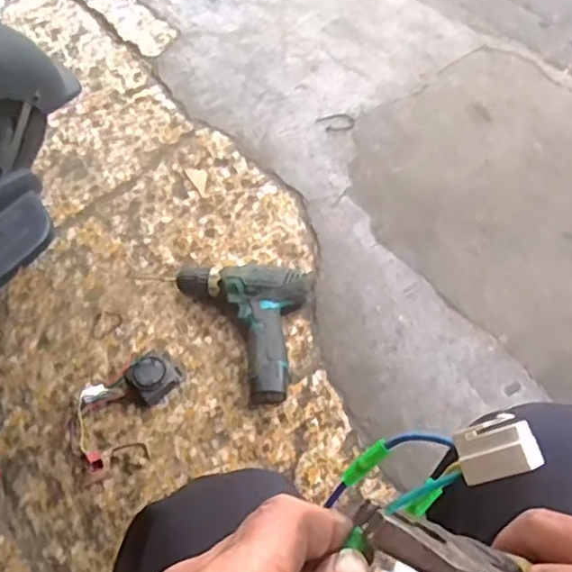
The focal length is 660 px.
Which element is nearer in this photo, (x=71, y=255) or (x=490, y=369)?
(x=490, y=369)

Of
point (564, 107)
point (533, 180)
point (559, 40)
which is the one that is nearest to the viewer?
point (533, 180)

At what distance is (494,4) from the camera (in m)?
1.446

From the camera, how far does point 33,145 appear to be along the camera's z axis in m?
0.972

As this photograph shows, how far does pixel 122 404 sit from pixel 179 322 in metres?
0.139

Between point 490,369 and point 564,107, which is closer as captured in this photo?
point 490,369

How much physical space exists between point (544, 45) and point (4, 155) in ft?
3.625

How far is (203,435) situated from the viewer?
857 mm

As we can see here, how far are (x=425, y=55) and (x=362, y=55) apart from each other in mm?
139

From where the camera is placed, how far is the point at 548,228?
1.051 m

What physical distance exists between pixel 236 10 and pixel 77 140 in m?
0.434

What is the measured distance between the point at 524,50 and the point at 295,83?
0.530m

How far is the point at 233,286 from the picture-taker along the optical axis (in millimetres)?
914

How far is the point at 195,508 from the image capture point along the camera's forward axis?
435 mm

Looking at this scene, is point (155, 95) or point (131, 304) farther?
point (155, 95)

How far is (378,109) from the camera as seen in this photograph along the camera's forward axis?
3.853 ft

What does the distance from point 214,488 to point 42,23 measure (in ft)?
3.624

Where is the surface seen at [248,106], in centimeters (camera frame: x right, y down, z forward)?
(-6.6, -31.2, 115.2)

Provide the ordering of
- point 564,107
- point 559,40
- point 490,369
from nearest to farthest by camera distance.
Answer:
point 490,369
point 564,107
point 559,40

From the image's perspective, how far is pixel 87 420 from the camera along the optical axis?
86.6cm

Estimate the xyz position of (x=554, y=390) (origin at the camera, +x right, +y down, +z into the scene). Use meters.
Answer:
(0.363, 0.141, 0.882)

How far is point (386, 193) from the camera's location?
105.9 cm

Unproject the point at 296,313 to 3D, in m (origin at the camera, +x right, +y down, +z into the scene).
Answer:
(0.015, 0.039, 0.936)
